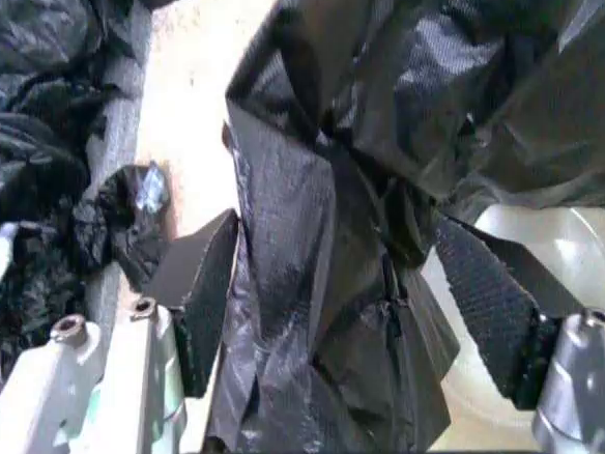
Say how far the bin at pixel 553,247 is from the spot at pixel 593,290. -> 4.2 cm
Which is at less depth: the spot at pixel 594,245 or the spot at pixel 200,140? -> The spot at pixel 594,245
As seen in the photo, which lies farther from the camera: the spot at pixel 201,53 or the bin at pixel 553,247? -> The spot at pixel 201,53
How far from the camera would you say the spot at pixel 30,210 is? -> 58.3 cm
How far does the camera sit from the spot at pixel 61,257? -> 56.5 cm
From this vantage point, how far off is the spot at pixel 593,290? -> 31.8 cm
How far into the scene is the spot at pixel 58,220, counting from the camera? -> 60.5 cm
